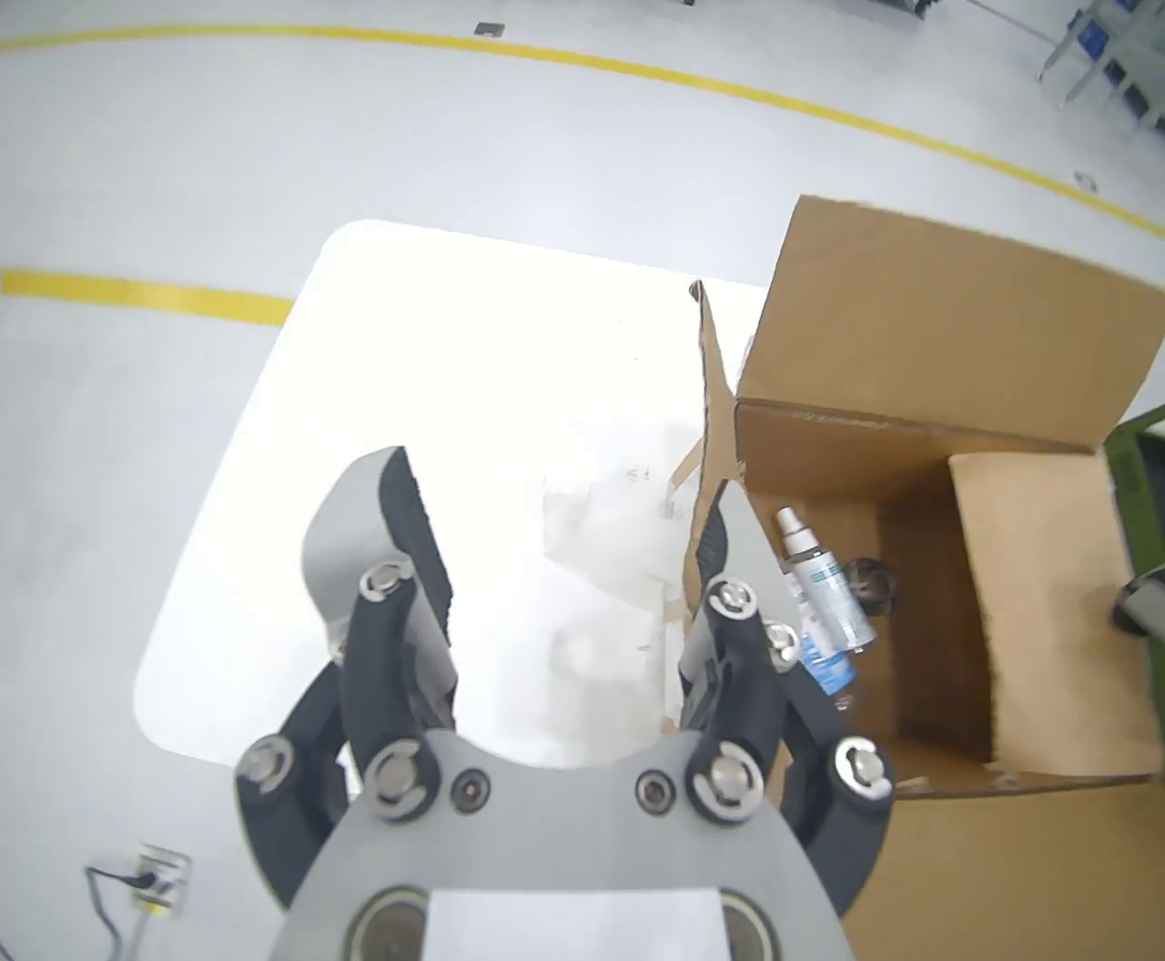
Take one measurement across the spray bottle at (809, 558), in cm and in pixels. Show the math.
Real span ≈ 13.8 cm
Edge pixels: (783, 507), (858, 651)
Apparent span = sqrt((858 - 783)^2 + (651 - 507)^2) = 162 px
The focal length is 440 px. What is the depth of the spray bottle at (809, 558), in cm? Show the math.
Distance from the camera = focal length * real span / apparent span = 440 * 13.8 / 162 = 37.5 cm
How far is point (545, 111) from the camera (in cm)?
157.5
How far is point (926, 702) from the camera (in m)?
0.38
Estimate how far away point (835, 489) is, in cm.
40.7
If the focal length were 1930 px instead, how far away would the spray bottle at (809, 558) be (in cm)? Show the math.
Distance from the camera = focal length * real span / apparent span = 1930 * 13.8 / 162 = 164.4 cm
